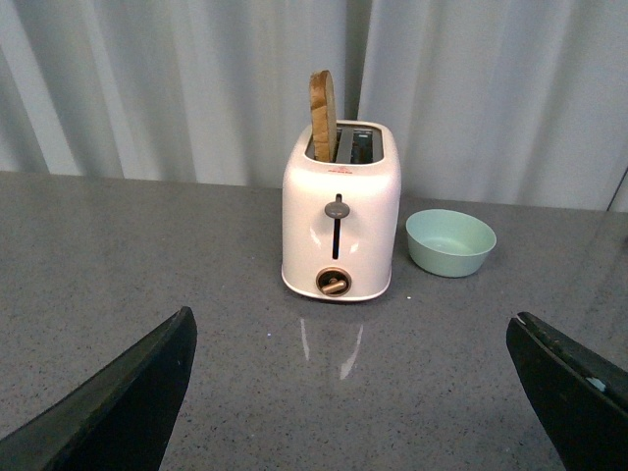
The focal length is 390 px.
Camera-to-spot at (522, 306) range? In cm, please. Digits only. 46.9
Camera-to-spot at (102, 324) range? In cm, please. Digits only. 43.0
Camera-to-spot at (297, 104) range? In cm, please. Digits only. 63.9
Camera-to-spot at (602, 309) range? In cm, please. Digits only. 46.6
